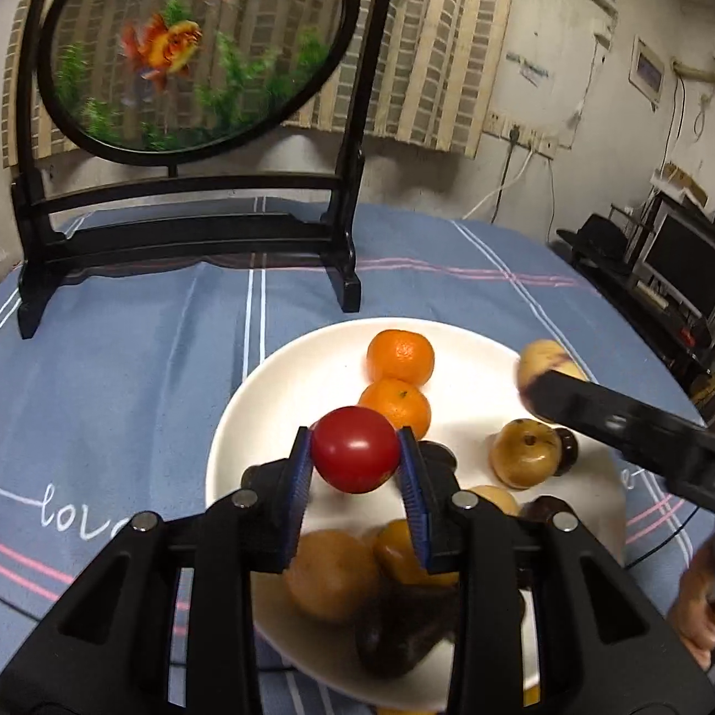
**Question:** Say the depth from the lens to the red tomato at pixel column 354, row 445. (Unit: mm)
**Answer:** 104

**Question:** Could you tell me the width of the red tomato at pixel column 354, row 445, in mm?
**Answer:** 29

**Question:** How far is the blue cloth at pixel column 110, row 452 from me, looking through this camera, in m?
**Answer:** 0.162

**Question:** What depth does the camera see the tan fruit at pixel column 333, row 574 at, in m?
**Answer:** 0.116

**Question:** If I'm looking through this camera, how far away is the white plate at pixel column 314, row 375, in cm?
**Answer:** 22.4

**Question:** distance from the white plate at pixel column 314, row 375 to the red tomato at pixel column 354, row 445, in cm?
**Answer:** 12.4

